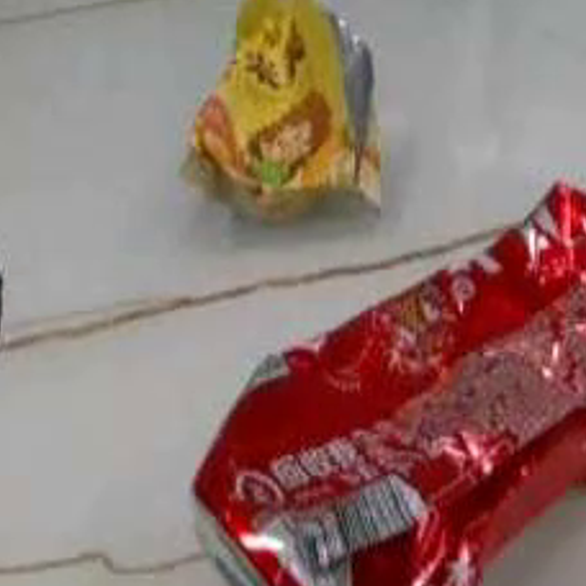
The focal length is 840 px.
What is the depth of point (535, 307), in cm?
19.5
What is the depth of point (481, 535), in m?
0.16
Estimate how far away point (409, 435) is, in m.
0.17
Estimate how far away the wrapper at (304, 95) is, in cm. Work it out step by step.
Physical size ≈ 6.3 cm
Edge pixels: (209, 95), (371, 95)
Size in pixels = 371 - 209 = 162 px
Distance from the camera = focal length · physical size / size in pixels = 840 · 6.3 / 162 = 32.7 cm
